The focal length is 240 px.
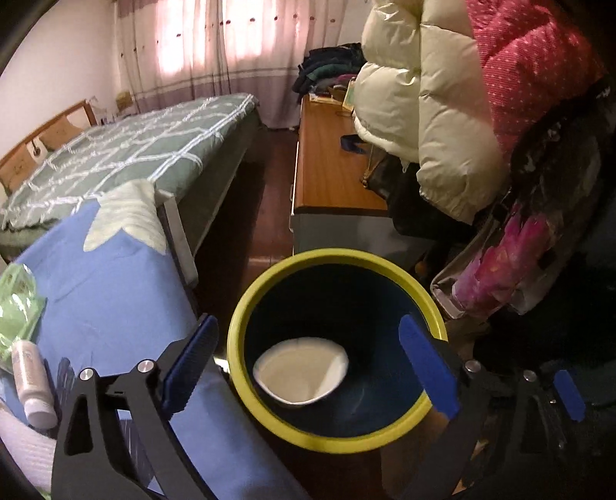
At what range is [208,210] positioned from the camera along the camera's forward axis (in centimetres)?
103.2

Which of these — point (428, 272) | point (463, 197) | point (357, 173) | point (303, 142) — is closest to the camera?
point (463, 197)

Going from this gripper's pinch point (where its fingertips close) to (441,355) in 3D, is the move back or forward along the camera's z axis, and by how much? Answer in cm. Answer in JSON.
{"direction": "back", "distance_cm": 6.0}

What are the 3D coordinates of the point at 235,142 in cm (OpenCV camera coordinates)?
(-43.7, -68.7, 130.0)

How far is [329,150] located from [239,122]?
85.2 centimetres

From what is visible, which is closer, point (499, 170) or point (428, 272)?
point (499, 170)

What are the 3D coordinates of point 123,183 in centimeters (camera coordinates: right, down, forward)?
(-69.4, -26.7, 67.3)

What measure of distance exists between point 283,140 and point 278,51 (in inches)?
43.52

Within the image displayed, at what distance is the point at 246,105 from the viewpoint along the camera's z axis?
1.48 metres

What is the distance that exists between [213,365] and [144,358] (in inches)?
2.46

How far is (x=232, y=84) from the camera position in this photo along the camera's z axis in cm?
214.8

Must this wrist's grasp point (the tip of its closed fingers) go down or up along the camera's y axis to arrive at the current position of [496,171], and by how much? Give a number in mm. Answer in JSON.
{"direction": "up", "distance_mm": 117}

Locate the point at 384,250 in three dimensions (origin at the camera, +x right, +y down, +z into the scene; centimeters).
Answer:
(22.7, -0.9, 66.5)

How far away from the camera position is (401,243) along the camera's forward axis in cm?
64.5

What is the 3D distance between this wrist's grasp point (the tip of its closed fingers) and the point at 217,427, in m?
0.11

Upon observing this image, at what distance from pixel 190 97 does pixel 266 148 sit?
1301 millimetres

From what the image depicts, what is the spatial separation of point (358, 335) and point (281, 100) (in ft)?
8.90

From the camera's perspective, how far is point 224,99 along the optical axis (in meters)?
1.55

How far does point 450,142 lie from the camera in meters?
0.18

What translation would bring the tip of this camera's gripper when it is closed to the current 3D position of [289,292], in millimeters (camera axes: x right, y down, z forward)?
(-21, 15, 174)

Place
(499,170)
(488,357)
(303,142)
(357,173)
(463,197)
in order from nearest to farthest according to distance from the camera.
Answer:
(499,170), (463,197), (488,357), (357,173), (303,142)

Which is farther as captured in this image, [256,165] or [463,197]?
[256,165]

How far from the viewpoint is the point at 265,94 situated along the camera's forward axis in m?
2.24

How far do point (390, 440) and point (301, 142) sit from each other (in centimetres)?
96.1

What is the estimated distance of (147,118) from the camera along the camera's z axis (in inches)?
57.57

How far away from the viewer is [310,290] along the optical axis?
0.32 meters
